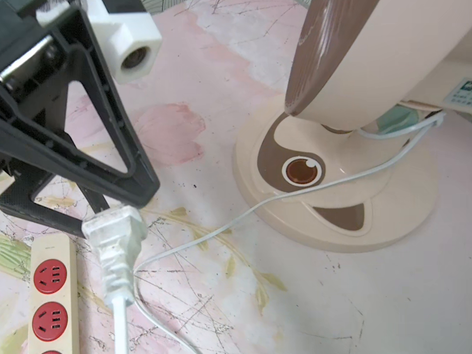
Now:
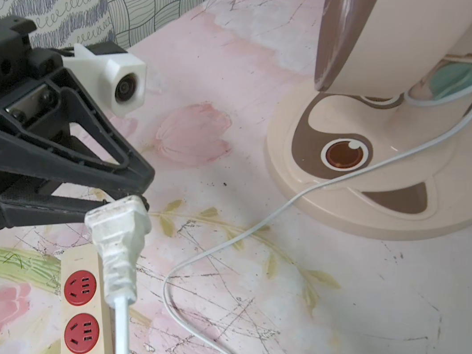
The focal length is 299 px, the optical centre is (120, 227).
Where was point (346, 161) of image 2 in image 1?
[303, 177]
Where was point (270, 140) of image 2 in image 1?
[239, 149]
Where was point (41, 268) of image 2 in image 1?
[9, 253]
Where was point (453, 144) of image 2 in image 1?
[388, 173]
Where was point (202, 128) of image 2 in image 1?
[177, 129]
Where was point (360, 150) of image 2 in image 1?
[315, 169]
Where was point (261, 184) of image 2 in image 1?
[227, 189]
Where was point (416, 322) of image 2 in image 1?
[344, 324]
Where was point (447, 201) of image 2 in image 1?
[379, 222]
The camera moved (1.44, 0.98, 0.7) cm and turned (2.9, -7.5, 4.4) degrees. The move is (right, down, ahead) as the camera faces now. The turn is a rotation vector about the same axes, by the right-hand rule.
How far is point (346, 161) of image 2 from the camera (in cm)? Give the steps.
In image 1: (303, 177)
Lens distortion: small
With the camera's turn undone = (303, 177) rotated by (-2.9, 7.5, -4.4) degrees = (355, 172)
Parallax in y = 172 − 161 = 11 px
Pixels from centre = 172 − 227 = -55 px
Depth = (focal length × move down − pixels from centre × move ahead) / parallax = (299 × 0.98 − (-55) × 0.7) / 11 = (293.02 − (-38.5)) / 11 = 331.52 / 11 = 30.1 cm
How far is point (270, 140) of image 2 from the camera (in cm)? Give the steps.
In image 1: (239, 149)
Lens distortion: small, but non-square pixels can throw off triangulation
Depth by eye ≈ 35.7 cm
